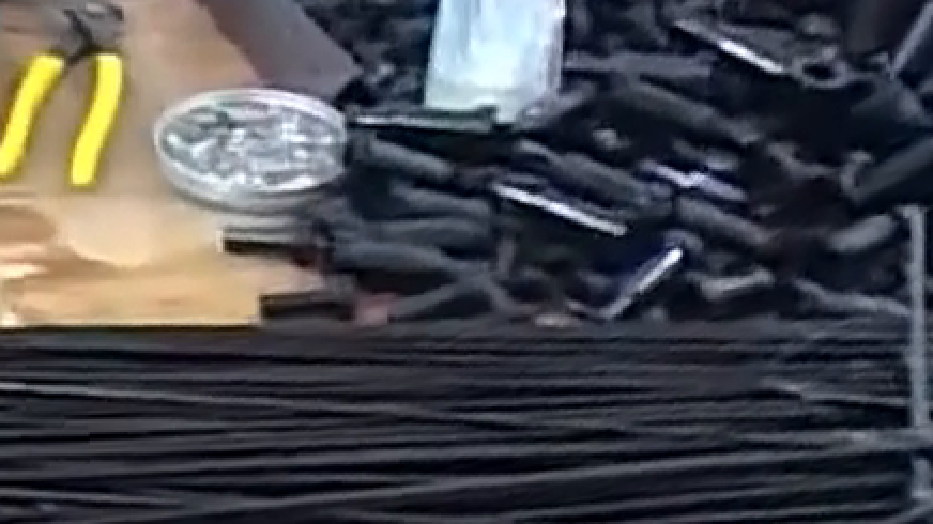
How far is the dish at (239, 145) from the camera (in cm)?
74.1
